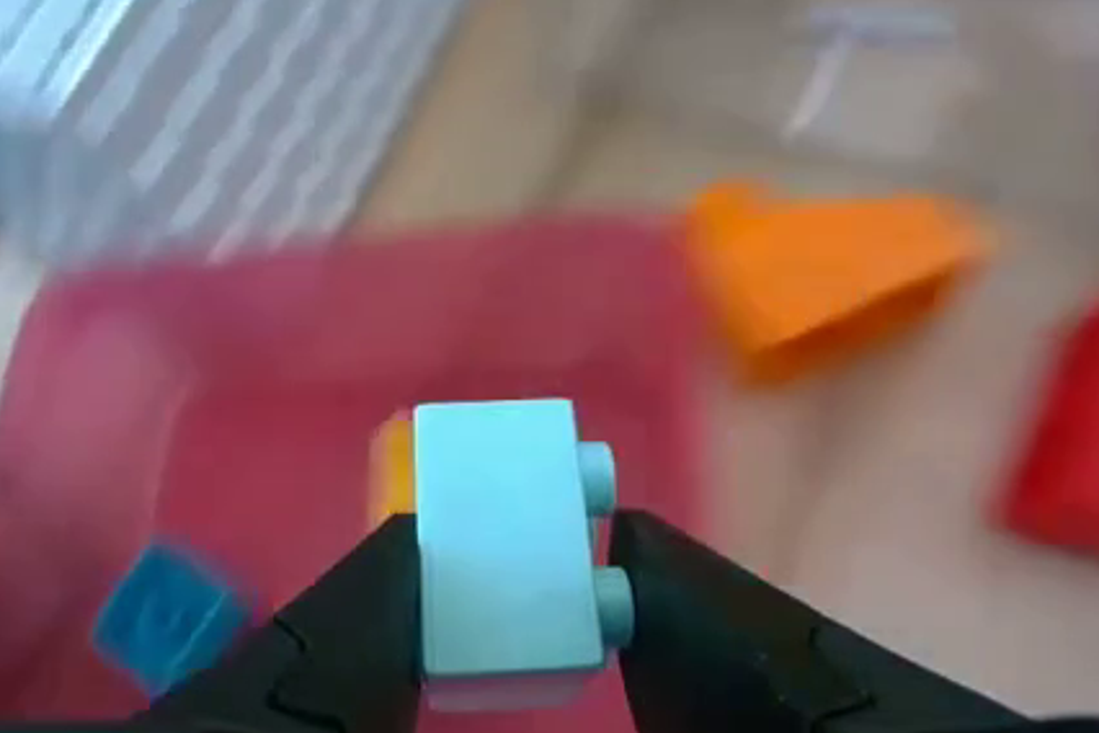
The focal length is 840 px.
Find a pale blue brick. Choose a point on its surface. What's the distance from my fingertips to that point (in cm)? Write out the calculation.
Where the fingertips would meet: at (523, 544), depth: about 11.0 cm
Pale blue brick: at (506, 545), depth: about 9.1 cm
Ahead = object depth - fingertip depth = 9.1 - 11.0 = -1.9 cm
Right of the fingertips: about -0.3 cm
Down from the fingertips: about -0.3 cm
Straight-line distance = sqrt(ahead^2 + right^2 + down^2) = sqrt((-1.9)^2 + (-0.3)^2 + (-0.3)^2) = 1.9 cm
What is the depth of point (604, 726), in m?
0.222
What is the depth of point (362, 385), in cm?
27.9
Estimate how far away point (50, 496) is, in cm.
24.3
